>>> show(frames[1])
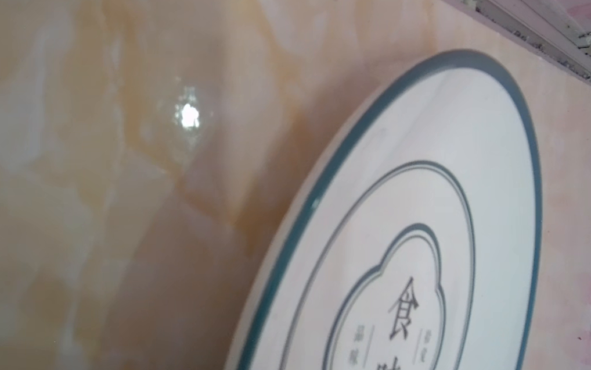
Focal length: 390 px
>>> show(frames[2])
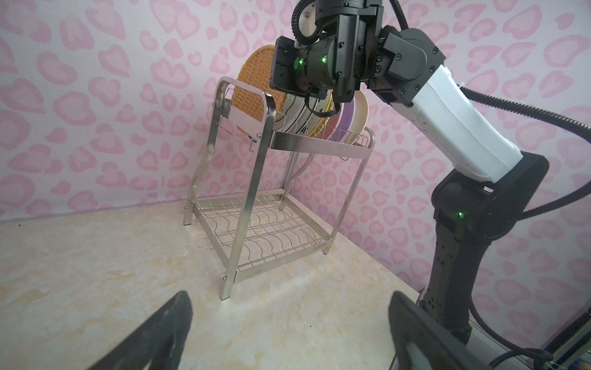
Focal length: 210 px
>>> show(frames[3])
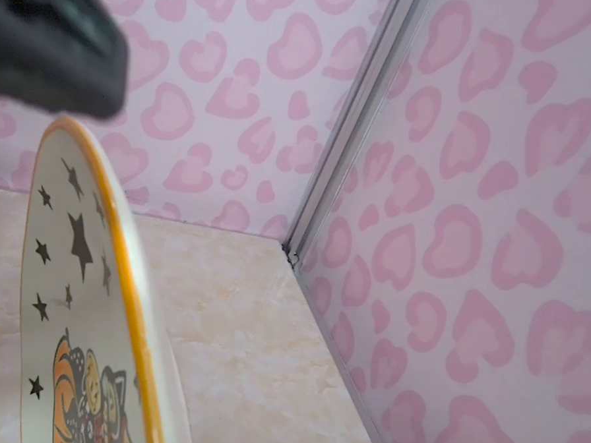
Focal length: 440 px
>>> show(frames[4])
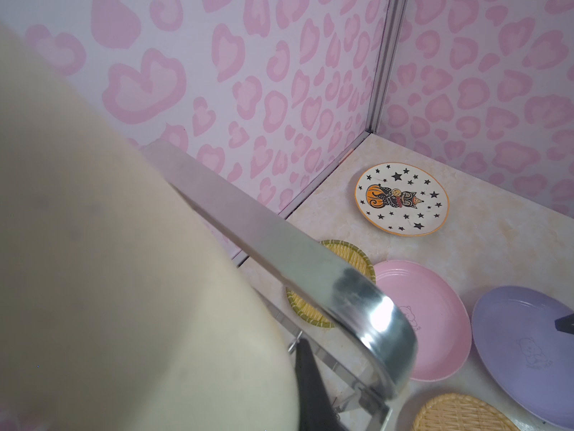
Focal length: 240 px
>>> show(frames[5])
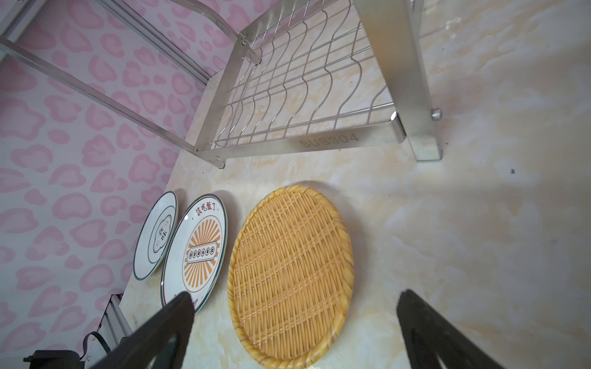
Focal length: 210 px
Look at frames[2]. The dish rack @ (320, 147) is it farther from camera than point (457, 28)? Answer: no
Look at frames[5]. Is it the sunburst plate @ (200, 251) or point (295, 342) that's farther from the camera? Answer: sunburst plate @ (200, 251)
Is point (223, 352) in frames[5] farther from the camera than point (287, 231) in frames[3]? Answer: no
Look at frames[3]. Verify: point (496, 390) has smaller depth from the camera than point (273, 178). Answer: yes
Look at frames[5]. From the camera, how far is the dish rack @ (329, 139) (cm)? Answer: 20.4
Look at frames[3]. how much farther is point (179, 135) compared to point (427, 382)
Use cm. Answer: 10.8
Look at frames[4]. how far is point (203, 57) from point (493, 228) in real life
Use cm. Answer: 67.0
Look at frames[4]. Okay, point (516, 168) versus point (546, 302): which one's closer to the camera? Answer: point (546, 302)
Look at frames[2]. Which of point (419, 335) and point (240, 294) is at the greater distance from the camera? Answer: point (240, 294)
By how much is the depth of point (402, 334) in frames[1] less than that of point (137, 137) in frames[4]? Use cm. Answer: 15.8
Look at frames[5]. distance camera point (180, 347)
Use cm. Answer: 8.5
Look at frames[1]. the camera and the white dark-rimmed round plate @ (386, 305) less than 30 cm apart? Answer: yes
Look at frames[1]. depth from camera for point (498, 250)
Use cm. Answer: 19.3
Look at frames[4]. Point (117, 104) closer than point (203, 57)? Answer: yes
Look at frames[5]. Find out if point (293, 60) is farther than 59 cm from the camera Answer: no
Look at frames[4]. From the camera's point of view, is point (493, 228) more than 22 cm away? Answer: yes
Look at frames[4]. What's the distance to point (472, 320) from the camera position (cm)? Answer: 44.1
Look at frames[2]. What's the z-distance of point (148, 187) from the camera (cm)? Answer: 66.1
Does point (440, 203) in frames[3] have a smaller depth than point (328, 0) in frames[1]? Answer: no
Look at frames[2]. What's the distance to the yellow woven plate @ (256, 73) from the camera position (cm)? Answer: 45.4
